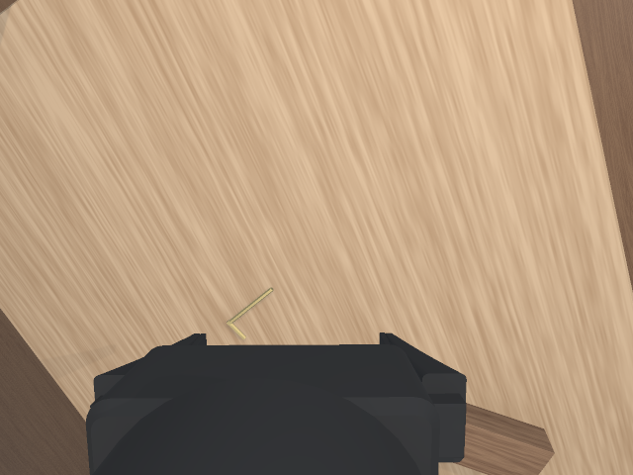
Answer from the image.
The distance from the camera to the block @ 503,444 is 291mm.
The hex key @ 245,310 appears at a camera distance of 314mm.
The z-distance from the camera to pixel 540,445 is 289mm.
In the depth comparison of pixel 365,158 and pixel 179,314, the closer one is pixel 365,158.
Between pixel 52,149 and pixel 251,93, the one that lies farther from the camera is pixel 52,149.
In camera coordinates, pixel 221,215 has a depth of 290mm.
